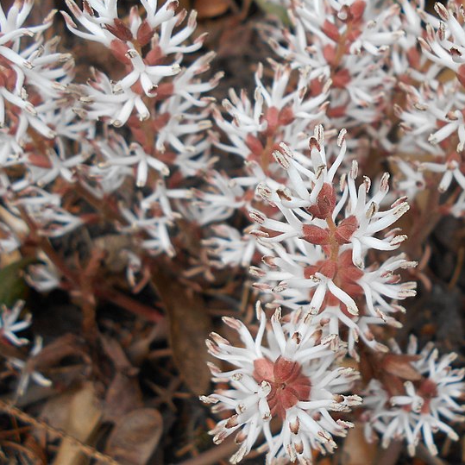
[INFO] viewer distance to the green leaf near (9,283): 0.298 meters.
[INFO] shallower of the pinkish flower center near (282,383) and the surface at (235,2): The pinkish flower center near (282,383).
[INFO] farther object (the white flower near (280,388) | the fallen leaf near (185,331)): The fallen leaf.
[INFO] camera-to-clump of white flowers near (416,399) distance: 0.257 meters.
